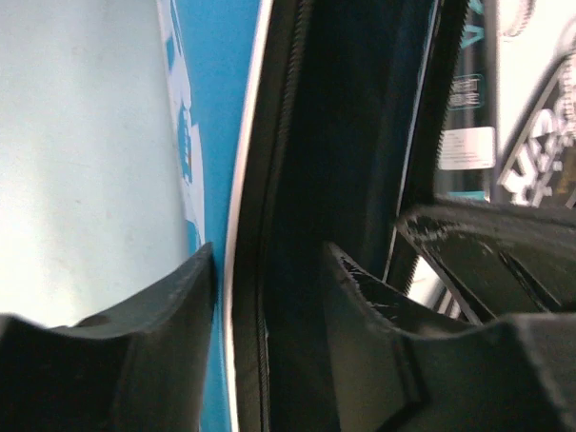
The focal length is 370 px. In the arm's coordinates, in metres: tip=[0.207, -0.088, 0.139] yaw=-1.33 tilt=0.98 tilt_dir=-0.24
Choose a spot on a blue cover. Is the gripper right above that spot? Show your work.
Blue cover: at (208, 12)
Spot straight below the gripper: (164, 224)
Offset right in the picture ≈ -0.025 m, after correcting for the viewing angle (in raw pixels, the point is right of the landing spot)
Offset up in the picture ≈ 0.087 m
Picture right, in the arm's axes = (cos(yaw), sin(yaw)) = (cos(-1.33), sin(-1.33)) = (0.238, -0.971)
Picture up, in the arm's axes = (-sin(yaw), cos(yaw)) = (0.971, 0.238)
Move = offset right * picture right + offset up * picture up = -0.025 * (0.238, -0.971) + 0.087 * (0.971, 0.238) = (0.079, 0.045) m
New position = tip + move = (0.207, -0.088) + (0.079, 0.045) = (0.286, -0.043) m
Distance to move = sqrt(0.079^2 + 0.045^2) = 0.091 m
Lined up (within 0.02 m)? 0.091 >= 0.02, so no
